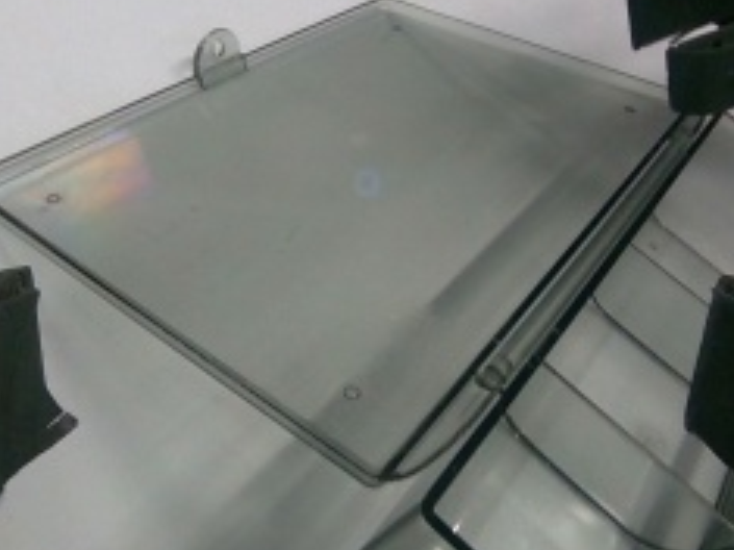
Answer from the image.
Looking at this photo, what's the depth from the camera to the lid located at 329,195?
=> approx. 8.0 in
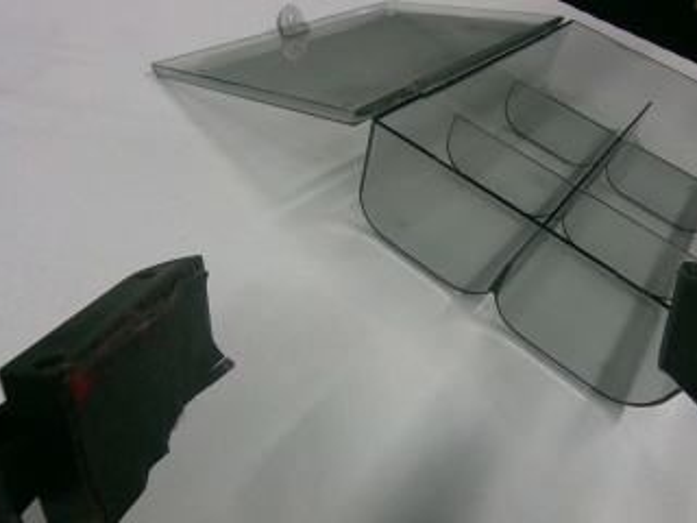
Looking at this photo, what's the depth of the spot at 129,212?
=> approx. 6.7 in
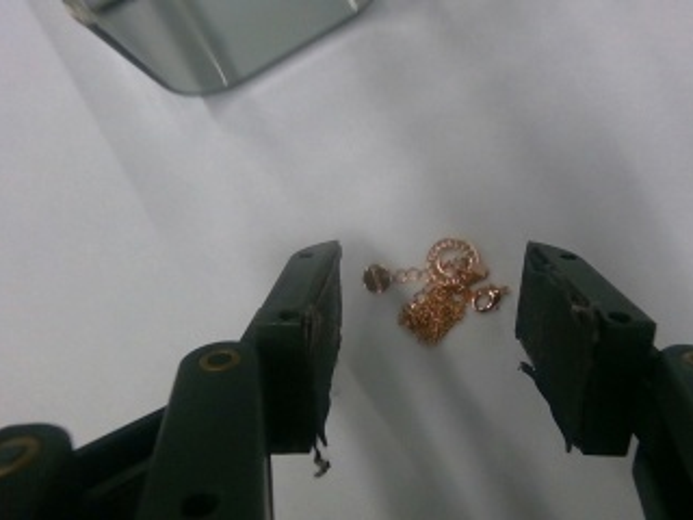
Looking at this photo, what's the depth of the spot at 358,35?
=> approx. 4.8 in
